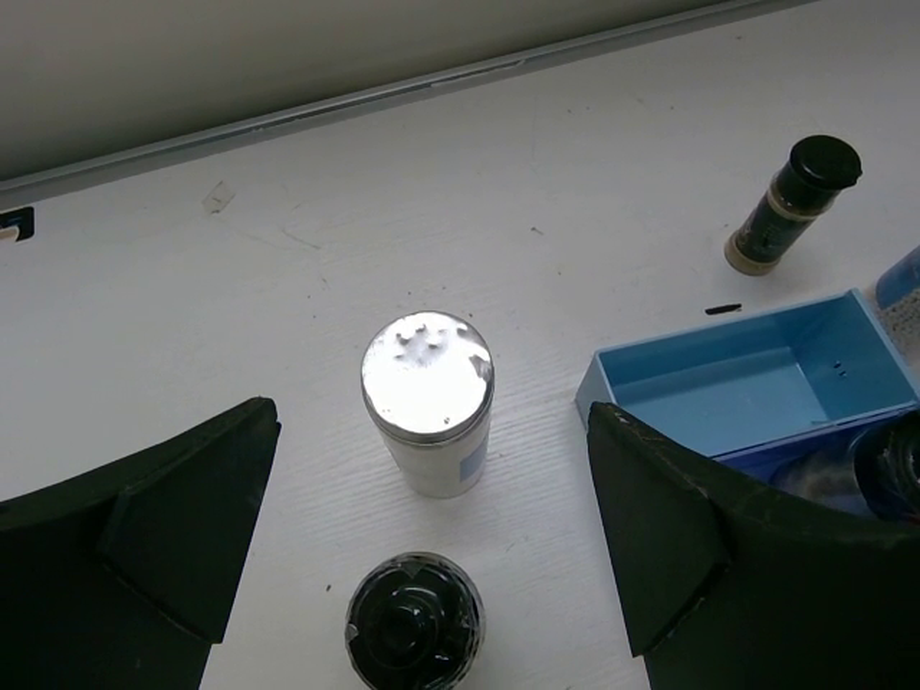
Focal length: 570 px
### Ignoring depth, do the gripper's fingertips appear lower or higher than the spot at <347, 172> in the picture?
lower

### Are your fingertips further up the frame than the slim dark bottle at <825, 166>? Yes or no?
no

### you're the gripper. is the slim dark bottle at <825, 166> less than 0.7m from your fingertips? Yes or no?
yes

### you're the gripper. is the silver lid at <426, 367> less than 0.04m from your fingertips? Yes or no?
no

